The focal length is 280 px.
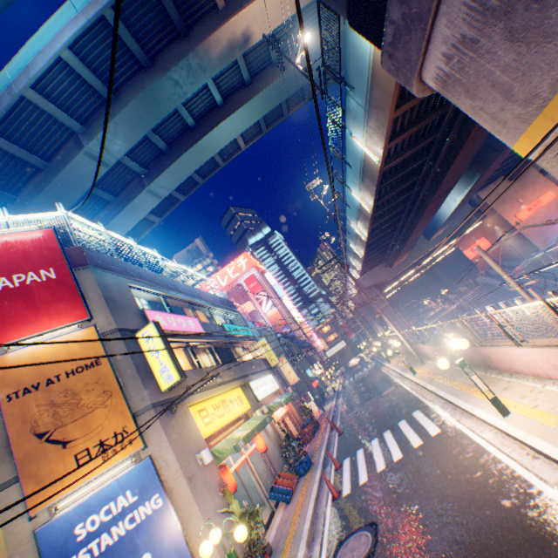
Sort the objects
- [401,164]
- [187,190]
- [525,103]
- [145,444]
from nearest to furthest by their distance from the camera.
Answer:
[525,103] < [145,444] < [401,164] < [187,190]

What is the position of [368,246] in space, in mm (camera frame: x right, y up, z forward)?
(8088, 2959, 25250)

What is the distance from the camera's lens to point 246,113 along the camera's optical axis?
23.0 meters

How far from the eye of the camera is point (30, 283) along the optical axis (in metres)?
9.53

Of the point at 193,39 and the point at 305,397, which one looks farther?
the point at 305,397

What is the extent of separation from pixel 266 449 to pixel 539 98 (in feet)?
50.4

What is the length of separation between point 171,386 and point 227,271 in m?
54.8

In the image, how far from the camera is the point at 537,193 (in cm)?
3139

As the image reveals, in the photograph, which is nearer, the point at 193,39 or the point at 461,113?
the point at 461,113

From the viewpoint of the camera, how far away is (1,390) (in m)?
7.68

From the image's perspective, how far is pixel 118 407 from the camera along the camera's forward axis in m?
8.52

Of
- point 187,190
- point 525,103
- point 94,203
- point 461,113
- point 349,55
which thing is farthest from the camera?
point 187,190

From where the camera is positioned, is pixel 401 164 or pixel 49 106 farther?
pixel 49 106

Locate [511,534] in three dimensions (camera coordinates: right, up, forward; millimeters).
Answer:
(3901, -4281, 4684)

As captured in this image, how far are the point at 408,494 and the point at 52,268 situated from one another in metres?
13.4

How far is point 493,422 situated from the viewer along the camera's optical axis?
24.5 feet

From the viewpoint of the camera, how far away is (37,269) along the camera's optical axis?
9883 millimetres

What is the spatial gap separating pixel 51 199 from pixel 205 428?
19.4 meters

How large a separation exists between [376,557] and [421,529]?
1.19m

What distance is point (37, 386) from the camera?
8.03m

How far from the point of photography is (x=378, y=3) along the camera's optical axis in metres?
6.57

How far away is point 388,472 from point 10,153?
86.5 feet

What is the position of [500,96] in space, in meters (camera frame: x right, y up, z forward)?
(4.42, 3.64, 5.55)
